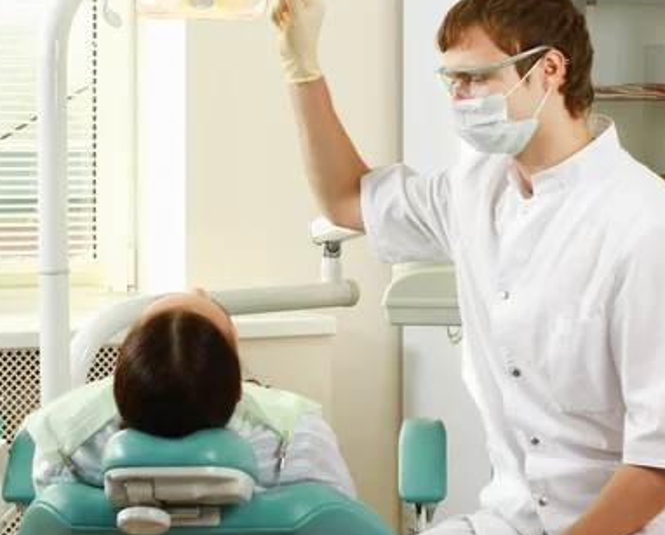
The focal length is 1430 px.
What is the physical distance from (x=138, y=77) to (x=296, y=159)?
525mm

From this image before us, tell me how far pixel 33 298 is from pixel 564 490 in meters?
2.01

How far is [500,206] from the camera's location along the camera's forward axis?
2.03 m

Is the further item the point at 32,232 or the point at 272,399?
the point at 32,232

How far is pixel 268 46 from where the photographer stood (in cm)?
337

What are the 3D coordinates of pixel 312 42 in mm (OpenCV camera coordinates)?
(-29, -320, 2029)

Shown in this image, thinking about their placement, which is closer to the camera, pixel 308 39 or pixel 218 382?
pixel 218 382

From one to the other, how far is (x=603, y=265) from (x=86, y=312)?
6.14 ft

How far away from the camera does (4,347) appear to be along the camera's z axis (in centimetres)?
316

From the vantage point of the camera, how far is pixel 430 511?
2196 millimetres

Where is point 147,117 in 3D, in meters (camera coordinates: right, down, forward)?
(-0.47, -0.38, 3.60)

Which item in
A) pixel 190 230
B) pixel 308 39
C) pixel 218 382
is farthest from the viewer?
pixel 190 230

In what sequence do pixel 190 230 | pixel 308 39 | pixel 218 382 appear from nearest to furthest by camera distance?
1. pixel 218 382
2. pixel 308 39
3. pixel 190 230

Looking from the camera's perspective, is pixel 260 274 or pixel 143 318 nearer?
pixel 143 318

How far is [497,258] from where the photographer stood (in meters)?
2.00

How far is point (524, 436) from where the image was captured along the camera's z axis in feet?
6.39

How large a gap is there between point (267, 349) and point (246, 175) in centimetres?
42

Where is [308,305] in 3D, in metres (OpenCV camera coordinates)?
(-0.04, 0.07, 2.51)

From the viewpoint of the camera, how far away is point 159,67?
3.49 metres

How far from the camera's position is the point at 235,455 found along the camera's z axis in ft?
5.30

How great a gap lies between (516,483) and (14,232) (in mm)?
1956

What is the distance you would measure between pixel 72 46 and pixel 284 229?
752mm

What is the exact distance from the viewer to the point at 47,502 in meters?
1.68
